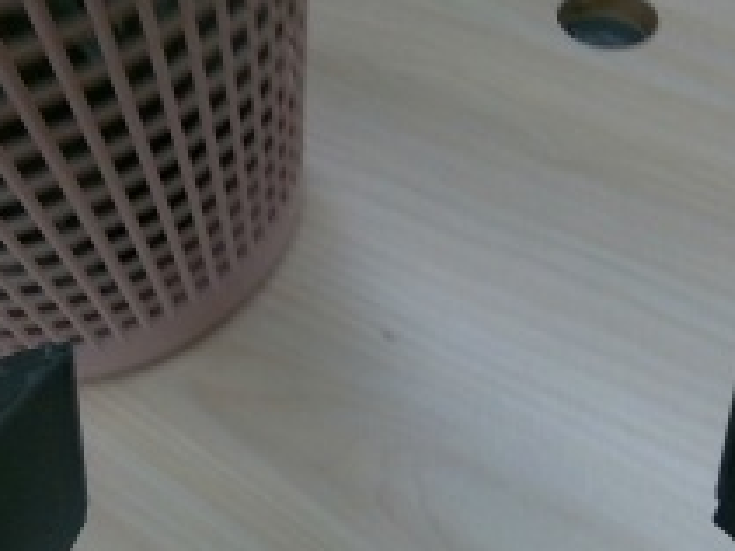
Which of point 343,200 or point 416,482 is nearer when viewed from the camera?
point 416,482

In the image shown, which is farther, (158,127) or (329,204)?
(329,204)

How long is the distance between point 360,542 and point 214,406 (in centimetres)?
7.4

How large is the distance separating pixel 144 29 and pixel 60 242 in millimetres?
65

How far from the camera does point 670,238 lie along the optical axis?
0.314 metres

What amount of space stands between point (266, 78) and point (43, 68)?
0.069m

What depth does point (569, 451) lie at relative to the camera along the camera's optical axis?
0.860 feet

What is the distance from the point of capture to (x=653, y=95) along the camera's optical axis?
36.2 cm

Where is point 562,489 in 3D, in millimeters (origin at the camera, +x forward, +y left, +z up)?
(254, -66, -73)

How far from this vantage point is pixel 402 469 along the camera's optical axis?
260mm

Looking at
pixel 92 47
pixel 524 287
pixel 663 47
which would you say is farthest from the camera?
pixel 663 47

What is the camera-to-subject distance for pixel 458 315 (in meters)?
0.296

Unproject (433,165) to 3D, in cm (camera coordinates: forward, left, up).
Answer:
(34.0, -2.9, 4.8)

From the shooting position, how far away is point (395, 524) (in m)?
0.249

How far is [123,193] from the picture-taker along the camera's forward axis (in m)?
0.195

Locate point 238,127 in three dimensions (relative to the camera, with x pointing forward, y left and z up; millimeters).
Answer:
(212, 36, 41)

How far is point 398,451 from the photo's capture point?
0.264 meters

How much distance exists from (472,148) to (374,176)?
46 millimetres

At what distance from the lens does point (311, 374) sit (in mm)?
282

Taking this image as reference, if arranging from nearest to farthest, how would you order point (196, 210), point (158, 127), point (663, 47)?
1. point (158, 127)
2. point (196, 210)
3. point (663, 47)

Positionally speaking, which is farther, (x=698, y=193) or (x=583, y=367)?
(x=698, y=193)

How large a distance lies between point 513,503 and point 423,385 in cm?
5.3

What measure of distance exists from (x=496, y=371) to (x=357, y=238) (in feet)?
0.268
